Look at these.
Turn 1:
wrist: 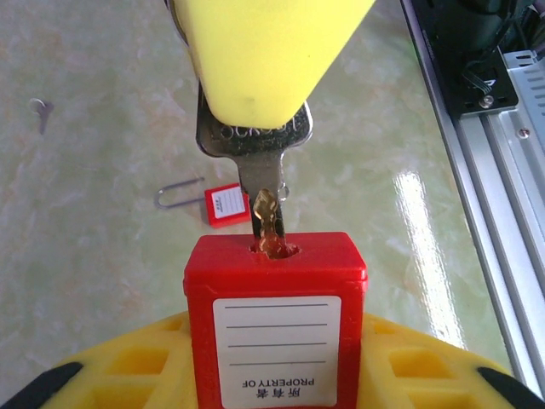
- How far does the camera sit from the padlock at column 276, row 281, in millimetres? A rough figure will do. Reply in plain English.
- 67 mm or so.
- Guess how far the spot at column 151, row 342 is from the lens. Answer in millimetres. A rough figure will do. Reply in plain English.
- It's roughly 71 mm from the lens.
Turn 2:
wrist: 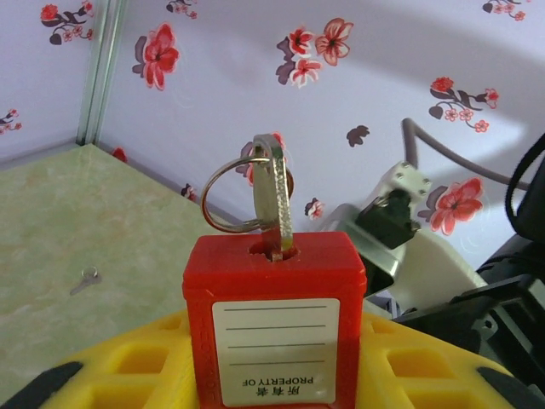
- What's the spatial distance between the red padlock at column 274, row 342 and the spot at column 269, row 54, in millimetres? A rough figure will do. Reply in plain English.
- Looks like 584 mm.
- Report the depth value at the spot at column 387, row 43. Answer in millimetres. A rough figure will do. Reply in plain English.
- The depth is 530 mm.
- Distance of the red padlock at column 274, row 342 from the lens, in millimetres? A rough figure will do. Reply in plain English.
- 71 mm, roughly.
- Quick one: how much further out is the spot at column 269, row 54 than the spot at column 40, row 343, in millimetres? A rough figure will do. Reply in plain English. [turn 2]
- By about 230 mm.
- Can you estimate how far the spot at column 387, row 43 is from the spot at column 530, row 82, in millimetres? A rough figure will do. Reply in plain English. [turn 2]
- It comes to 222 mm.
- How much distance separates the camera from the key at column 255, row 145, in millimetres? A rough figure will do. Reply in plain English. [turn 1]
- Close to 69 mm.
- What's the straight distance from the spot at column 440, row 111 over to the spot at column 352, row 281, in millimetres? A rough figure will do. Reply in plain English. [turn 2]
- Somewhere around 574 mm.
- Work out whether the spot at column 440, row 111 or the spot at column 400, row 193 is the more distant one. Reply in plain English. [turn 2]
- The spot at column 440, row 111 lies farther out.
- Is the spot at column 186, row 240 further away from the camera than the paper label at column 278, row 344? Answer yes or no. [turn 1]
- yes
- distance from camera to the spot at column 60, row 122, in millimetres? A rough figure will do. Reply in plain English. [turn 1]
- Roughly 411 mm.
